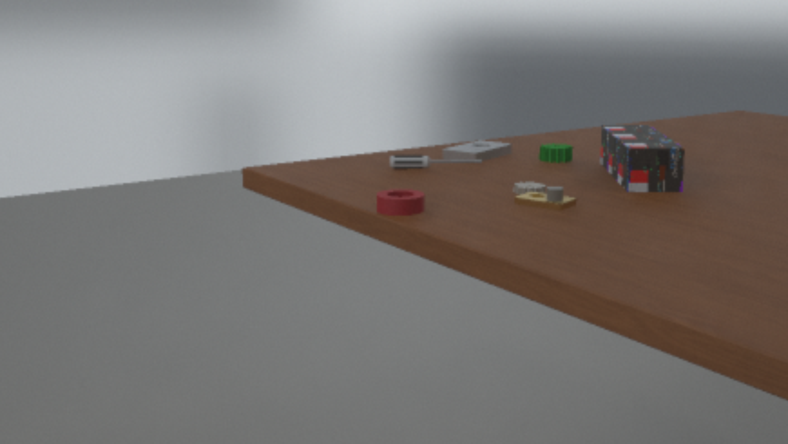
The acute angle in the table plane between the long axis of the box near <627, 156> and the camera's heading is 2°.
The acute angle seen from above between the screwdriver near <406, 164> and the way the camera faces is 90°.
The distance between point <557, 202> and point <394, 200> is 19.0 centimeters.
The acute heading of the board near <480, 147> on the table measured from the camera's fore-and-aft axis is 38°.
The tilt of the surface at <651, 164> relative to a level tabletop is 90°.
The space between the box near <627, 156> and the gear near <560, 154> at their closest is 4.4 centimeters.
